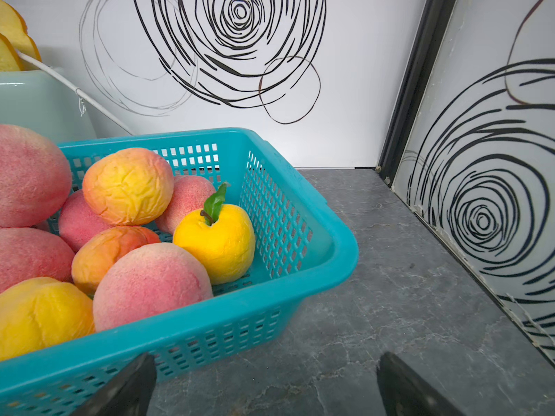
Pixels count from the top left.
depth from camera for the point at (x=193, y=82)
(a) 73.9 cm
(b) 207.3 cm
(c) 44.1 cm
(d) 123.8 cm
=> (c)
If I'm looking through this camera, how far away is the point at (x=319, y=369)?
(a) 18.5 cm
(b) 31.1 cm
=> (a)
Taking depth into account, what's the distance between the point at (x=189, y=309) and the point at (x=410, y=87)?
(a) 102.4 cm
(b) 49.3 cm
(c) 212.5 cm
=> (b)
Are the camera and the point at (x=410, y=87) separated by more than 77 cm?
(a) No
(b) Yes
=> (a)
